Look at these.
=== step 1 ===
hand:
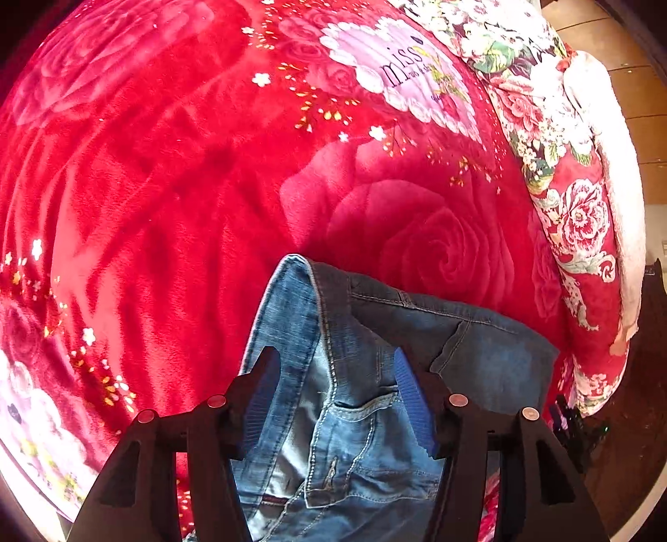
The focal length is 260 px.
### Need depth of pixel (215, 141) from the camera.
12.5 cm

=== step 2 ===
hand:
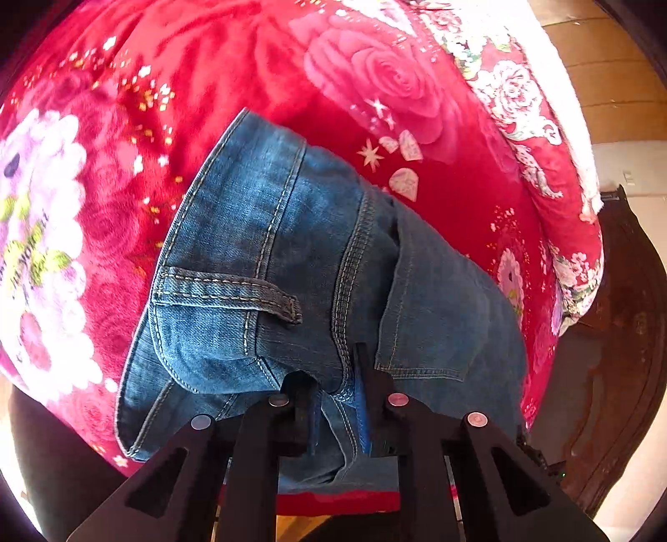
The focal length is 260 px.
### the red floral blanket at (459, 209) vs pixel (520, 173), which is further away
pixel (520, 173)

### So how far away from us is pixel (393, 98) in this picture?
23.9 cm

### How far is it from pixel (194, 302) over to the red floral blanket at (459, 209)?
30.7 cm

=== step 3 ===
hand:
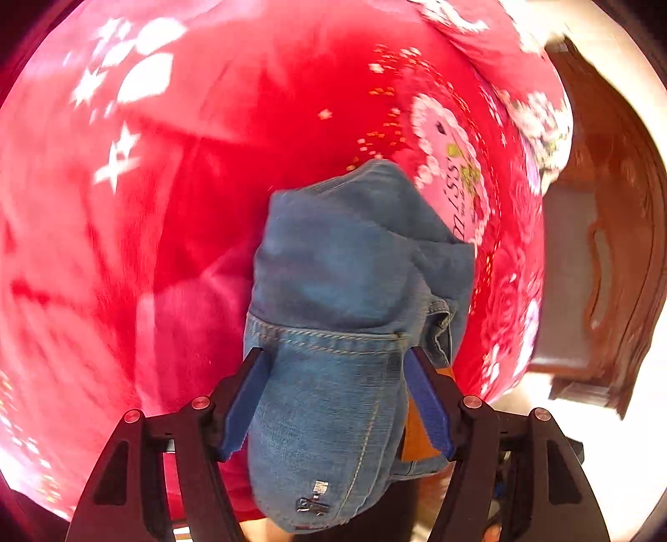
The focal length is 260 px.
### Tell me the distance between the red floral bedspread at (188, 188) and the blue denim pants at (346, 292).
9.4 cm

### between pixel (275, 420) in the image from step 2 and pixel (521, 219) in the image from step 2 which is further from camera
pixel (521, 219) in the image from step 2

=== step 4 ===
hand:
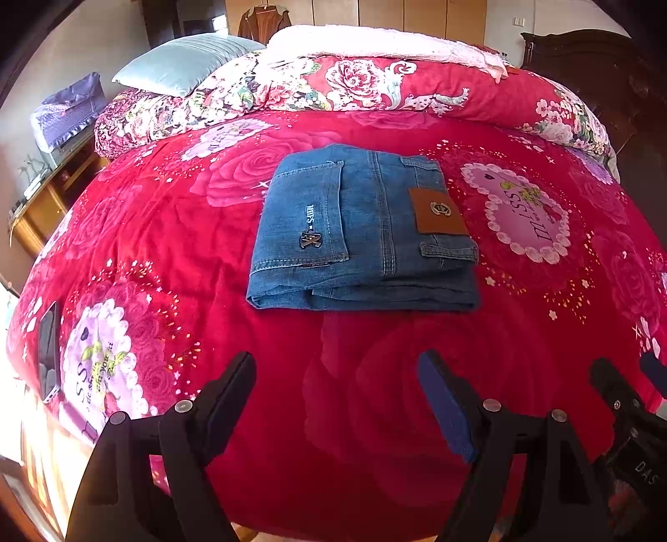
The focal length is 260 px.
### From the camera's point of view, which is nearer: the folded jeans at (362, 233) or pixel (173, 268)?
the folded jeans at (362, 233)

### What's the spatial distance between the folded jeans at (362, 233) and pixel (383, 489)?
21.0 cm

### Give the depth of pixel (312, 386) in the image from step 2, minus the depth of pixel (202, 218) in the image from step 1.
-4.1 cm

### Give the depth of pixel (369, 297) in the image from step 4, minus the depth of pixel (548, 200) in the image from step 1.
-7.8 cm

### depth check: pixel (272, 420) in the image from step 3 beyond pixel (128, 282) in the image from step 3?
yes

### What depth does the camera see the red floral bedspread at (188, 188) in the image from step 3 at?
10.7 cm

